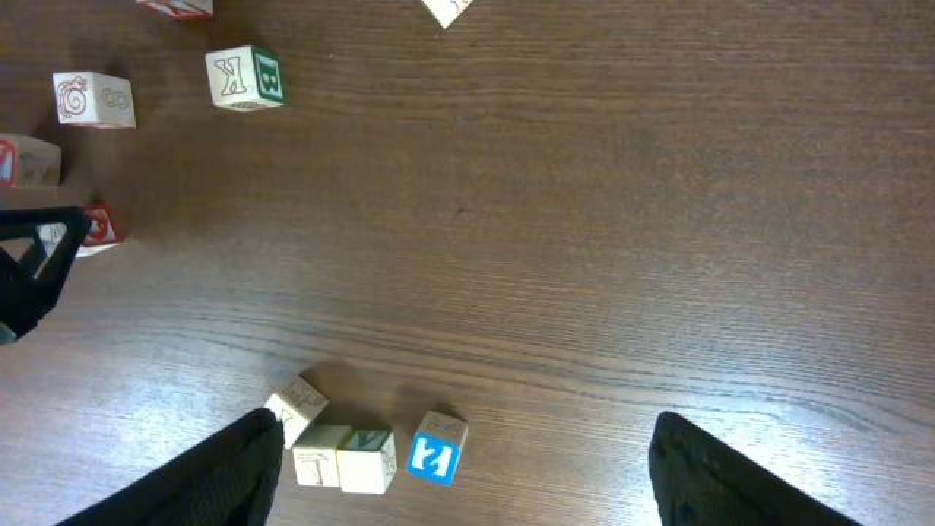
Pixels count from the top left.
the block located at <244, 75> height off gripper centerline, wrist view ... Up 5.6 cm.
left-right and up-down from the tool axis to the blue-topped cube located at <433, 458> ... Left 2.0 cm, down 16.3 cm.
left/right shift for the pale cube located at <319, 440> ... Left 9.9 cm.
left or right from the gripper to the block located at <244, 75> ... Left.
